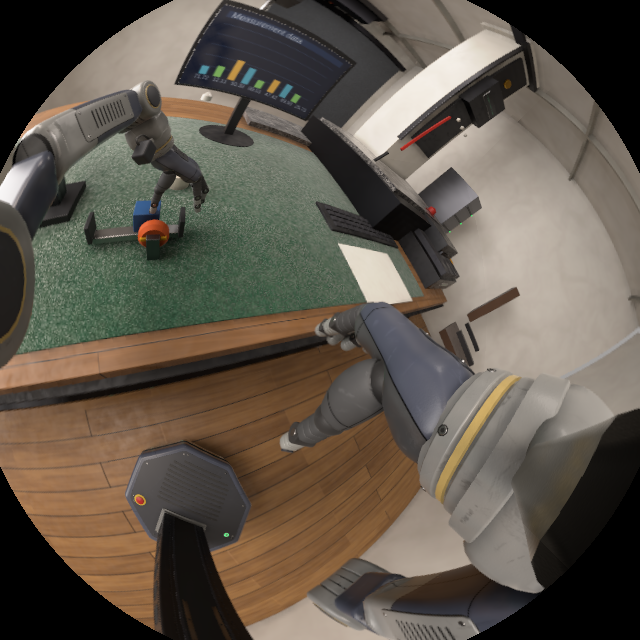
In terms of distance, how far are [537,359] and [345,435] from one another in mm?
2520

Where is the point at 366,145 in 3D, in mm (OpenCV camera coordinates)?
(392, -1471, 1333)

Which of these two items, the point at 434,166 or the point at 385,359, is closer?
the point at 385,359

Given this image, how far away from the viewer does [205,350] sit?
36.1 cm

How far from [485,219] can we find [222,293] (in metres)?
2.98

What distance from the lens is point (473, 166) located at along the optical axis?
176.8 centimetres

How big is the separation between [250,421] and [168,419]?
43.9 centimetres

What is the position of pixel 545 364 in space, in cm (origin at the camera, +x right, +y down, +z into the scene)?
(275.3, 54.3, 148.5)

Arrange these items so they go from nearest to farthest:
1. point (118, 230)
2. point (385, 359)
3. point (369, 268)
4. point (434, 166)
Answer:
point (385, 359) < point (118, 230) < point (369, 268) < point (434, 166)

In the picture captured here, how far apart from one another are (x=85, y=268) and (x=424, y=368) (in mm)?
567

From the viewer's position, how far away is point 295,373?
51.21 inches

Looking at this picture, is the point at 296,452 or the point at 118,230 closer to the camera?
the point at 118,230

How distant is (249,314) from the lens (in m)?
0.44

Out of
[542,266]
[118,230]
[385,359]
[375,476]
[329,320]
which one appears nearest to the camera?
[385,359]

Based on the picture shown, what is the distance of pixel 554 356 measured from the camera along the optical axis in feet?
4.55

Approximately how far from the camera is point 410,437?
65 millimetres

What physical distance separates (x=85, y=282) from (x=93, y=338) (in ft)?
0.42

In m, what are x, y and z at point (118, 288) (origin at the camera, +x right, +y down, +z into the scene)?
(-0.397, -0.062, 0.280)

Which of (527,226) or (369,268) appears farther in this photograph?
(527,226)

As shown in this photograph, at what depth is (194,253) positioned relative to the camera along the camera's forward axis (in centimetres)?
41.7

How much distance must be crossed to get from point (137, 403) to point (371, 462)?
1.55 meters

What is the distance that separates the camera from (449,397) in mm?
62

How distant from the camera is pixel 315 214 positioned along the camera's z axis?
2.609 feet
